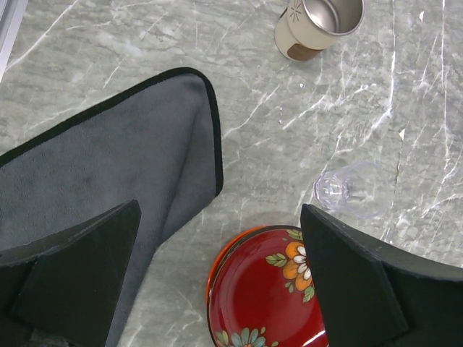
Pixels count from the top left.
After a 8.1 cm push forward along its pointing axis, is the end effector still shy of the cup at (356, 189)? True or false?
true
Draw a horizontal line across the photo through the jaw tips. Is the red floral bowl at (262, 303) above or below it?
The red floral bowl at (262, 303) appears below the jaw tips in the photo.
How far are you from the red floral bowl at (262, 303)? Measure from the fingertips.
Roughly 0.207 m.
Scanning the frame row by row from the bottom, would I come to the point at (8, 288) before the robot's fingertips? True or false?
True.
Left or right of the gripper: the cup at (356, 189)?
Confirmed: right.
